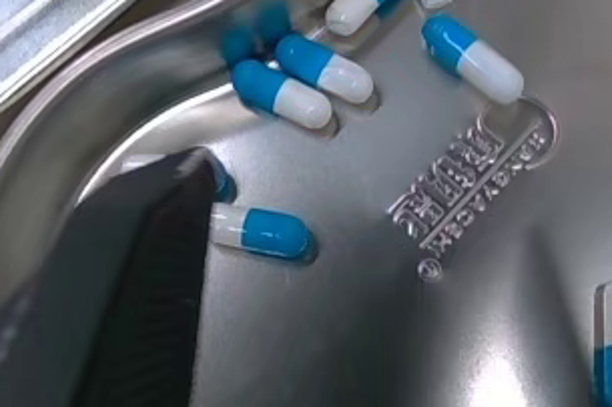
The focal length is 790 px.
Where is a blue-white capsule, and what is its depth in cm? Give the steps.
Location: (454, 47)
Edges: (425, 24), (517, 97)
Size in the image = √((517 - 425)² + (97 - 24)²) = 117 px
True size ≈ 2.3 cm
Depth = focal length × true size / size in the image = 790 × 2.3 / 117 = 15.5 cm
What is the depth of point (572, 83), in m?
0.15
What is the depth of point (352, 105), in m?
0.15
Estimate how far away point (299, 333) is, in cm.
13.7
